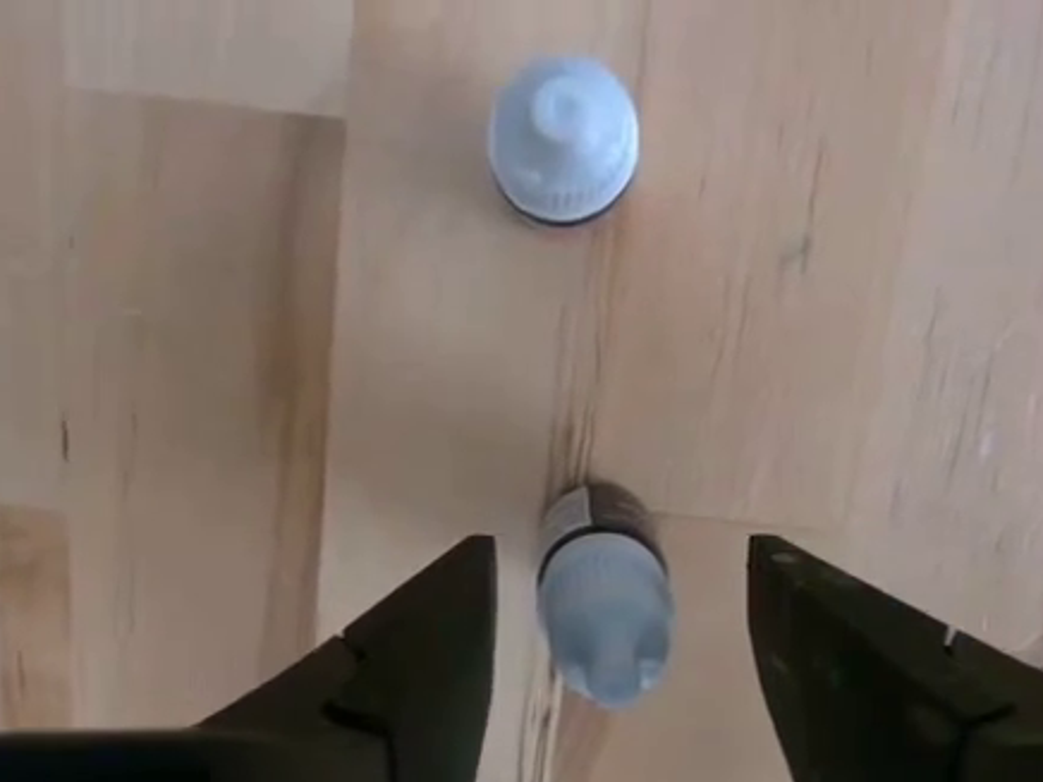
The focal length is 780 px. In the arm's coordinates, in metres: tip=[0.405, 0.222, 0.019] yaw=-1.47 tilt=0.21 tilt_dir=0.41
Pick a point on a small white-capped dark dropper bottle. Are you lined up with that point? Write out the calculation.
Small white-capped dark dropper bottle: pixel (604, 587)
Where the gripper would land: (629, 564)
Gap right in the image ≈ -0.003 m
Gap up in the image ≈ 0.002 m
Image right, in the arm's axes = (cos(yaw), sin(yaw)) = (cos(-1.47), sin(-1.47)) = (0.101, -0.995)
Image up, in the arm's axes = (-sin(yaw), cos(yaw)) = (0.995, 0.101)
Move = gap right · image right + gap up · image up = -0.003 · (0.101, -0.995) + 0.002 · (0.995, 0.101) = (0.002, 0.003) m
New position = tip + move = (0.405, 0.222) + (0.002, 0.003) = (0.407, 0.225) m
Distance to move = √(0.002² + 0.003²) = 0.004 m
Lined up (within 0.02 m)? 0.004 < 0.02, so yes
